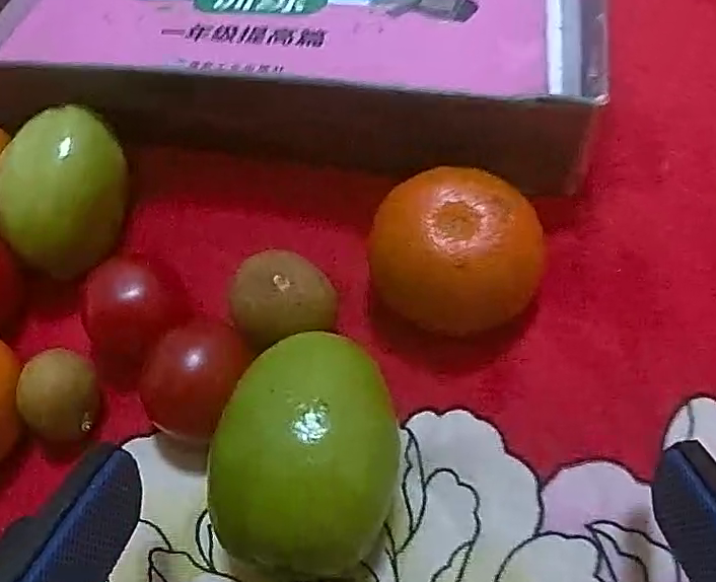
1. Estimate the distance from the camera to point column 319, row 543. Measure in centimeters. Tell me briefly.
11.2 cm, roughly.
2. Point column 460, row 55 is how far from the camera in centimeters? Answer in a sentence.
It's about 19.2 cm away.
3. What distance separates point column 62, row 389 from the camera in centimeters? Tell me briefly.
Maybe 13.6 cm.
